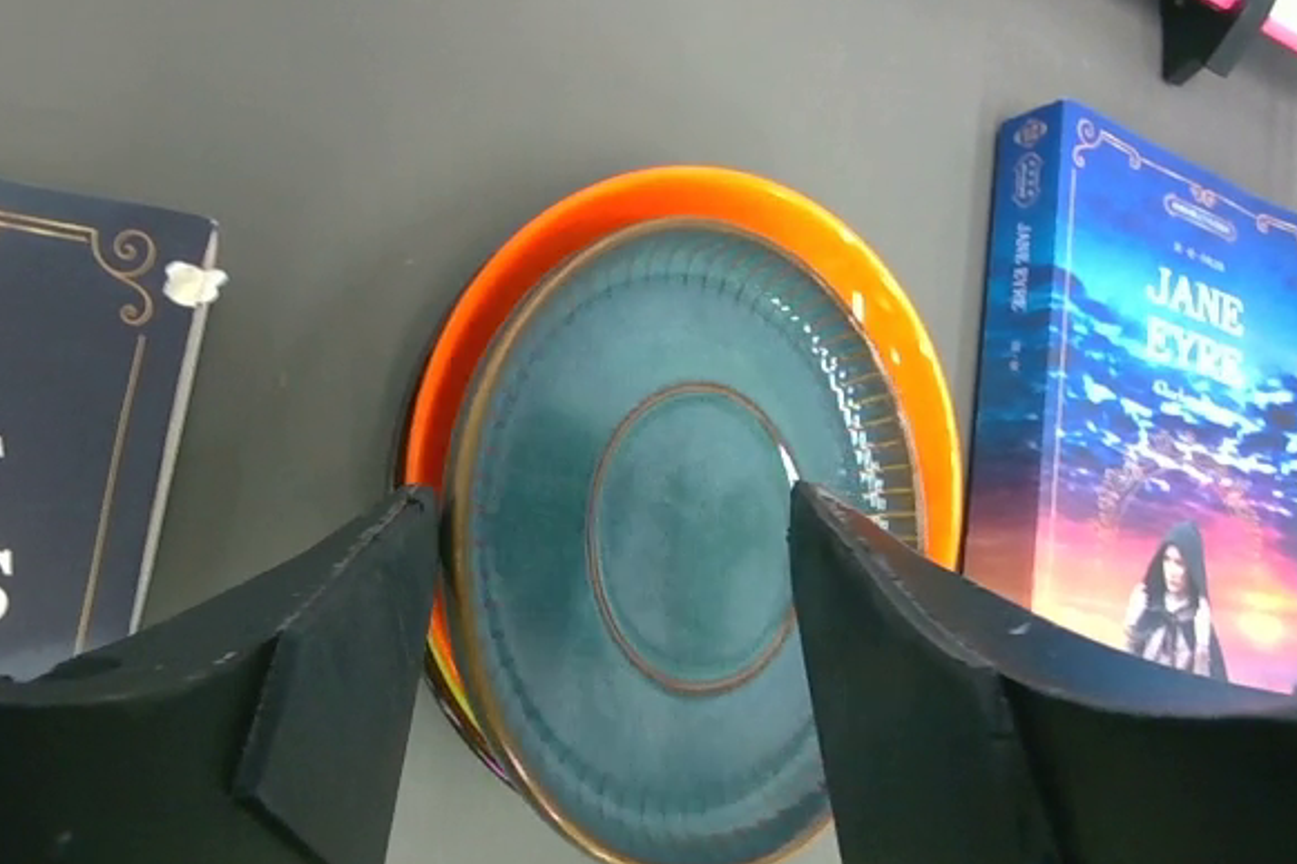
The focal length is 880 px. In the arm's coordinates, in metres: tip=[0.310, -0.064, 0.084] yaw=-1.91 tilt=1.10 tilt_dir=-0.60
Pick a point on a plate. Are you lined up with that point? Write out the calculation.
Plate: pixel (679, 376)
Where the gripper would land if it went straight down: (562, 511)
Gap right in the image: about 0.028 m
Gap up in the image: about 0.030 m
Image right, in the arm's axes = (cos(yaw), sin(yaw)) = (cos(-1.91), sin(-1.91)) = (-0.333, -0.943)
Image up, in the arm's axes = (-sin(yaw), cos(yaw)) = (0.943, -0.333)
Move = gap right * image right + gap up * image up = 0.028 * (-0.333, -0.943) + 0.030 * (0.943, -0.333) = (0.019, -0.036) m
Target = tip + move = (0.310, -0.064) + (0.019, -0.036) = (0.329, -0.100) m
Distance to move = sqrt(0.019^2 + (-0.036)^2) = 0.041 m
Lined up (within 0.02 m)? 0.041 >= 0.02, so no
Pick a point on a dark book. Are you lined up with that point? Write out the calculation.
Dark book: pixel (45, 313)
Where the gripper would land if it went straight down: (562, 511)
Gap right in the image: about -0.092 m
Gap up in the image: about 0.034 m
Image right, in the arm's axes = (cos(yaw), sin(yaw)) = (cos(-1.91), sin(-1.91)) = (-0.333, -0.943)
Image up, in the arm's axes = (-sin(yaw), cos(yaw)) = (0.943, -0.333)
Move = gap right * image right + gap up * image up = -0.092 * (-0.333, -0.943) + 0.034 * (0.943, -0.333) = (0.063, 0.075) m
Target = tip + move = (0.310, -0.064) + (0.063, 0.075) = (0.373, 0.011) m
Distance to move = sqrt(0.063^2 + 0.075^2) = 0.098 m
Lined up (within 0.02 m)? 0.098 >= 0.02, so no
